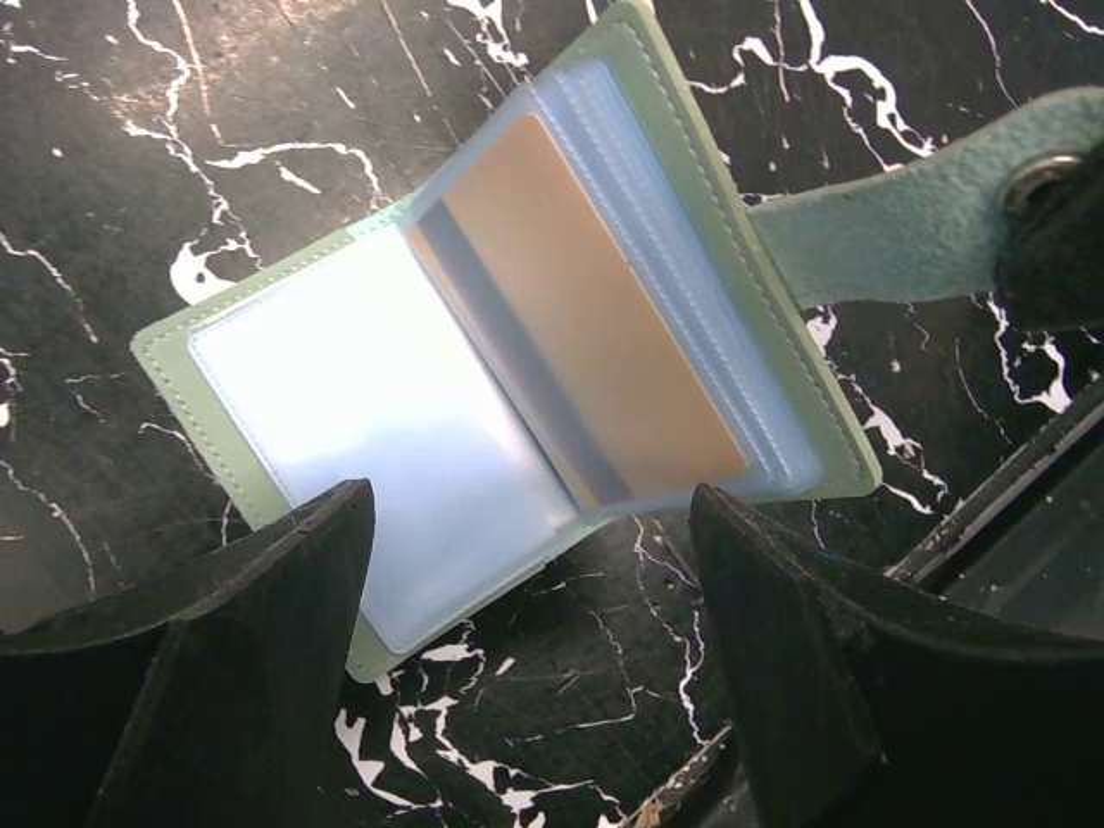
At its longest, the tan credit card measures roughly 8.4 centimetres.
